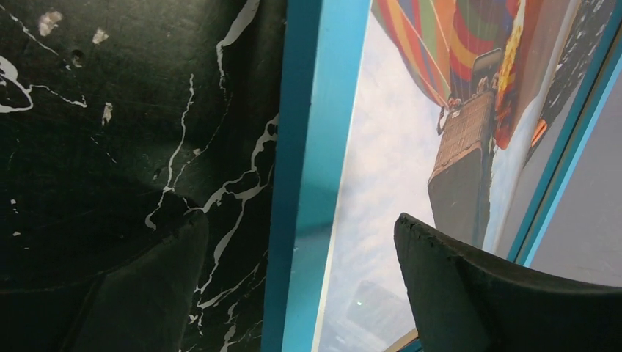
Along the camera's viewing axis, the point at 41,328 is 5.6 centimetres out.
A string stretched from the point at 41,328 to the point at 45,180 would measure 6.5 centimetres.
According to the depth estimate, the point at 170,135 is 12.2 centimetres from the camera.
